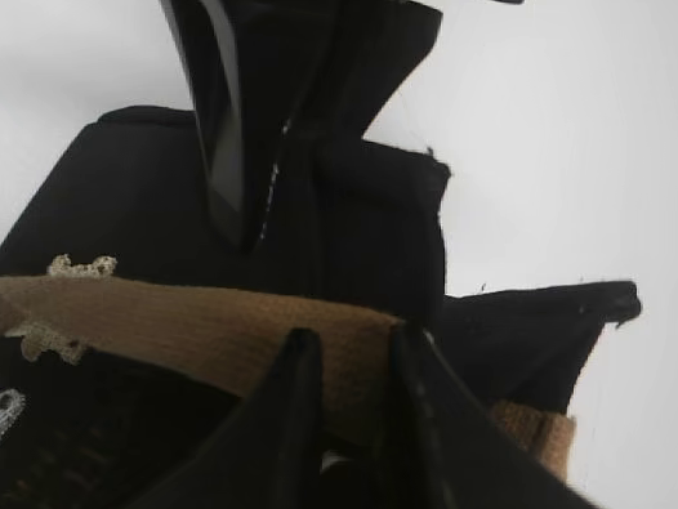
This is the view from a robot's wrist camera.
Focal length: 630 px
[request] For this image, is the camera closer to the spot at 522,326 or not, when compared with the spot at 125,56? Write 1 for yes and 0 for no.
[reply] 1
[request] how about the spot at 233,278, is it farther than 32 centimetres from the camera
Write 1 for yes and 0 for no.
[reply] 0
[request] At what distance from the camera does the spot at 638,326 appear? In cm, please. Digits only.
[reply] 46
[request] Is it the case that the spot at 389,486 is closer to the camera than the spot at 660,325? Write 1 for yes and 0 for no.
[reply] 1
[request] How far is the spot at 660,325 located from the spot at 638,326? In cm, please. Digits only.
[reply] 3
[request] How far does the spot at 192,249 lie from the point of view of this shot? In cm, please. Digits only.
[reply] 18
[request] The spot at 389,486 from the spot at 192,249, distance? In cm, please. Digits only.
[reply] 9
